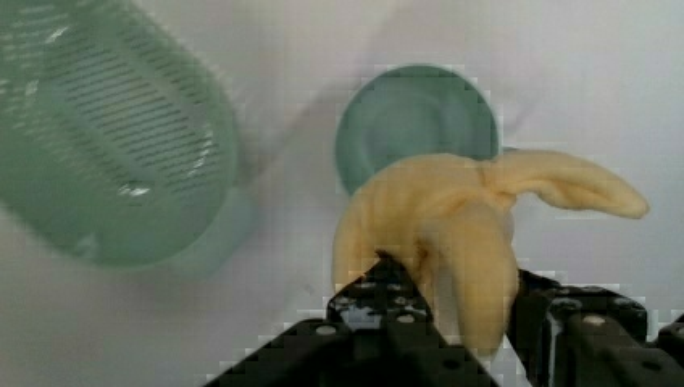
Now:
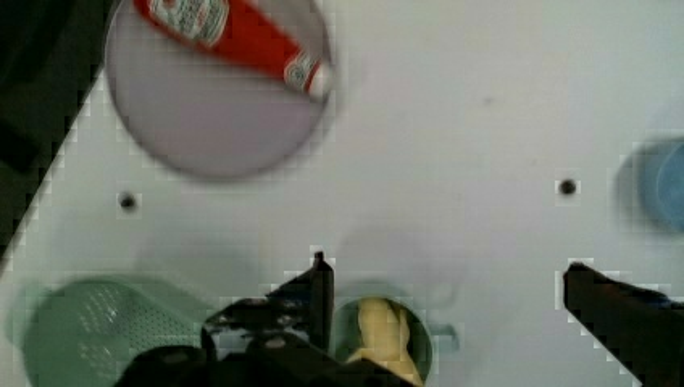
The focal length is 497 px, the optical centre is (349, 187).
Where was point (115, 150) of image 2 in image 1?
out of view
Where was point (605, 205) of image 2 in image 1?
out of view
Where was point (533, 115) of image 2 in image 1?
out of view
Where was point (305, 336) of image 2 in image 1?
on the gripper
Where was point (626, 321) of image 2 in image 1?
on the gripper
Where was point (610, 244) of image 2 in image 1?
out of view
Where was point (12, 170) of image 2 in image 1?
out of view
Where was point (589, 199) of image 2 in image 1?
out of view
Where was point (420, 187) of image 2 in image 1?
out of view
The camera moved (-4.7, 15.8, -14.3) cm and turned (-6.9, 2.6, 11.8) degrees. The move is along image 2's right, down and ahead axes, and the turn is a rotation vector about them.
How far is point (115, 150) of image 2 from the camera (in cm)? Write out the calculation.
In image 1: out of view, so can't triangulate
Depth by eye ≈ 51.3 cm
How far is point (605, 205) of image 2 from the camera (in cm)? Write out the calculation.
In image 1: out of view, so can't triangulate
Depth by eye ≈ 50.9 cm
